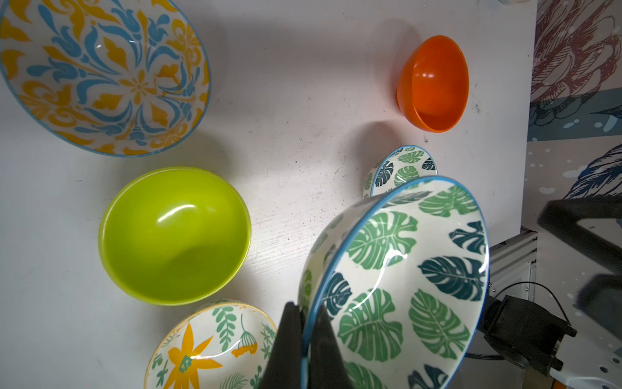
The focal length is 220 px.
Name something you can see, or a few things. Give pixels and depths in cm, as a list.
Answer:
- yellow-and-blue bowl (104, 74): 18.9 cm

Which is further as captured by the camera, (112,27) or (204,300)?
(204,300)

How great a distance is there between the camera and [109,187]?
0.674 feet

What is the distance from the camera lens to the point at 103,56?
18.6 cm

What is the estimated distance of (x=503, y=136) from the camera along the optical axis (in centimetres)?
44.5

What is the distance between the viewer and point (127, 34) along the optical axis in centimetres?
18.7

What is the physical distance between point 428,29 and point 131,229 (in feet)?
1.48

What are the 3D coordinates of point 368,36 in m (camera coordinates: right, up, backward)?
(0.082, 0.194, -0.293)

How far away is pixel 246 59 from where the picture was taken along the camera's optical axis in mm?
237

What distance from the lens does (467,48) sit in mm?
373

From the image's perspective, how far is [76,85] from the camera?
17.7cm

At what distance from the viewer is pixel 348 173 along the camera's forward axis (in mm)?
306

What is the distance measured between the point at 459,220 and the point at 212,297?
25.7 cm

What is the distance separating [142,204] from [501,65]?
60.8 centimetres

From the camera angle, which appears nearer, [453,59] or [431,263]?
[431,263]

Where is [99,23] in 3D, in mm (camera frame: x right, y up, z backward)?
(-166, 125, -173)

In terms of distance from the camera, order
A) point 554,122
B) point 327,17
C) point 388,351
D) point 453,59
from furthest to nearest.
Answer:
point 554,122 → point 453,59 → point 327,17 → point 388,351

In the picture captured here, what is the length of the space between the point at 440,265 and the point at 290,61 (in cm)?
24.4
